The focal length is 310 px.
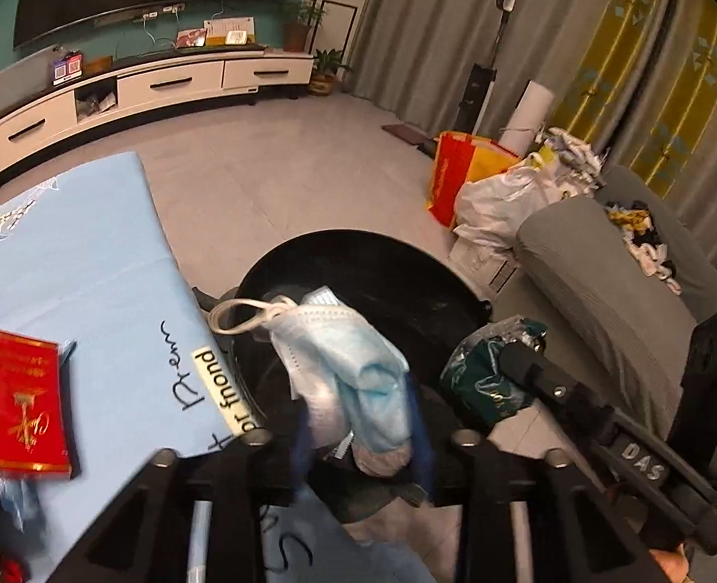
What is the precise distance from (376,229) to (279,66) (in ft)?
4.420

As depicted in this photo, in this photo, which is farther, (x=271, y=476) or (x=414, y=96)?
(x=414, y=96)

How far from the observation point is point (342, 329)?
122mm

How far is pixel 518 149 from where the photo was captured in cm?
130.6

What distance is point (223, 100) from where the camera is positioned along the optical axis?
4.762 ft

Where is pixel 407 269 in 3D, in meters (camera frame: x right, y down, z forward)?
(0.049, -0.022, 0.310)

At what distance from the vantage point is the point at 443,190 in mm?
1097

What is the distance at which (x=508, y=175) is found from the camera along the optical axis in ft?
2.491

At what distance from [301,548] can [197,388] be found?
4.50 inches

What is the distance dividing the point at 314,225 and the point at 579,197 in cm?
86.7

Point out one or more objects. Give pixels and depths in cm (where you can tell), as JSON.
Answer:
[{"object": "black bin", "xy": [422, 280], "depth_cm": 30.9}, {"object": "wrapper", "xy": [483, 376]}, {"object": "crumpled blue face mask", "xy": [341, 351], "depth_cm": 11.5}, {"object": "TV cabinet", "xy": [143, 87], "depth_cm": 102.9}, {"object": "light blue cloth", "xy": [92, 280], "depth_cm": 18.9}, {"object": "grey sofa", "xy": [600, 290], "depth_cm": 45.7}]

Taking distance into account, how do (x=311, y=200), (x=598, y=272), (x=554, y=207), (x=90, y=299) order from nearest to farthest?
(x=90, y=299), (x=598, y=272), (x=554, y=207), (x=311, y=200)

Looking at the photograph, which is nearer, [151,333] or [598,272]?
[151,333]

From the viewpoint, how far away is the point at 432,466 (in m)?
0.071

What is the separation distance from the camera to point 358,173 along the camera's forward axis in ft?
4.139

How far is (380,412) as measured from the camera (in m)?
0.108

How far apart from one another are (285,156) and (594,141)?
60.16 inches

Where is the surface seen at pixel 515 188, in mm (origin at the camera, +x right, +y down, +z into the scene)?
(431, -287, 752)
